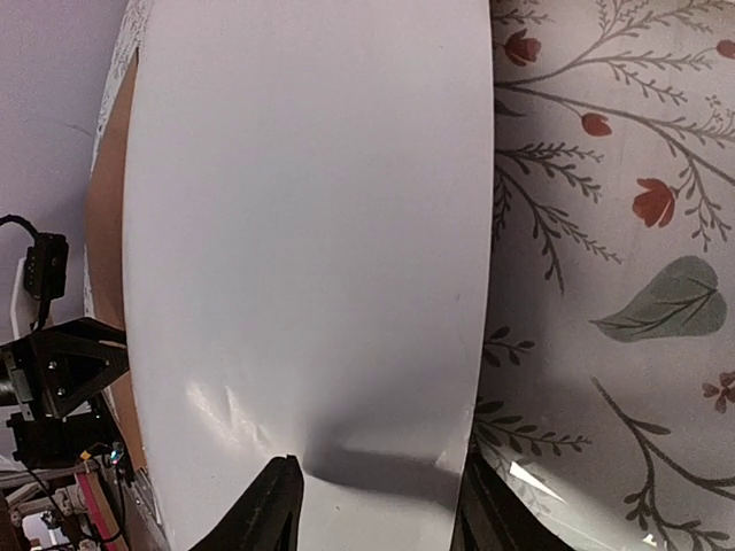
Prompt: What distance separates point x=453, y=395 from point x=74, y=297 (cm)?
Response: 68cm

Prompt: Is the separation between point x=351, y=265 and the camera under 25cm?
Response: yes

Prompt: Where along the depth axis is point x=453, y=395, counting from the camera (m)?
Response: 0.10m

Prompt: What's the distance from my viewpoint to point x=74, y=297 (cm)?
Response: 53cm

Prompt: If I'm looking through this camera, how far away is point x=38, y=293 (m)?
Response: 0.23m

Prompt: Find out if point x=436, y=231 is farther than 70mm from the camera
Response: yes

